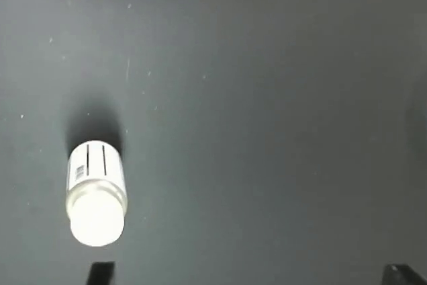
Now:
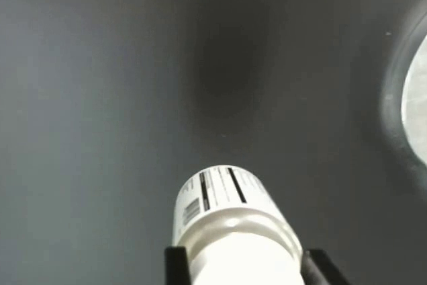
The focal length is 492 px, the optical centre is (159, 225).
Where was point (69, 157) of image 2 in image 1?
[206, 209]
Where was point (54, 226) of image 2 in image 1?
[198, 255]
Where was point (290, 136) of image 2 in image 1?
[363, 165]
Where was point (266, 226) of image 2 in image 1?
moved
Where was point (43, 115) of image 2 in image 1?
[188, 186]
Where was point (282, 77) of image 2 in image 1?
[355, 128]
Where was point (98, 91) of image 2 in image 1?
[224, 163]
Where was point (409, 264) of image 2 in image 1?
out of view
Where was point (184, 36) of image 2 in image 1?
[283, 116]
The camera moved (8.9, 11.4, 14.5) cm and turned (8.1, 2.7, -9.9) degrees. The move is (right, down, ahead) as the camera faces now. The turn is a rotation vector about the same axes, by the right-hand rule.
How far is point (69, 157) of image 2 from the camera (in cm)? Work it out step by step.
Match in image 1: (206, 209)
Lens distortion: small
Without the rotation = (206, 209) rotated by (-8.1, -2.7, 9.9) degrees = (179, 285)
Disparity in y = 285 - 157 = 128 px
Pixels from centre = 285 - 225 = 60 px
Depth = (focal length * move down - pixels from centre * move ahead) / disparity = (492 * 11.4 - 60 * 14.5) / 128 = (5608.8 - 870) / 128 = 4738.8 / 128 = 37.0 cm
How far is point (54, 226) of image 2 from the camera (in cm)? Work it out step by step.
Match in image 1: (198, 255)
Lens distortion: small
Without the rotation = (198, 255) rotated by (-8.1, -2.7, 9.9) degrees = (163, 330)
Disparity in x = 163 - 54 = 109 px
Pixels from centre = 163 - 159 = 4 px
Depth = (focal length * move right - pixels from centre * move ahead) / disparity = (492 * 8.9 - 4 * 14.5) / 109 = (4378.8 - 58) / 109 = 4320.8 / 109 = 39.6 cm
